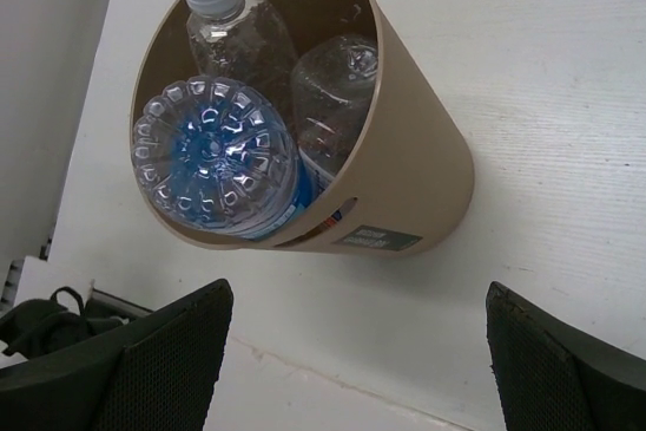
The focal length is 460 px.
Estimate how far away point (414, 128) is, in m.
0.284
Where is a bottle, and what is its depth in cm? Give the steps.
Pixel: (218, 165)
Endpoints: (154, 205), (279, 119)
Span in the image = sqrt((279 - 154)**2 + (205 - 119)**2) = 152 px
Actual span ~ 6.0 cm
Distance = focal length * actual span / span in the image = 460 * 6.0 / 152 = 18.2 cm
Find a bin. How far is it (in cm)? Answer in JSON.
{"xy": [404, 181], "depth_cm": 30.3}
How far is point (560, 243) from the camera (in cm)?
41.4
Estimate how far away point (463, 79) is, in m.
0.474
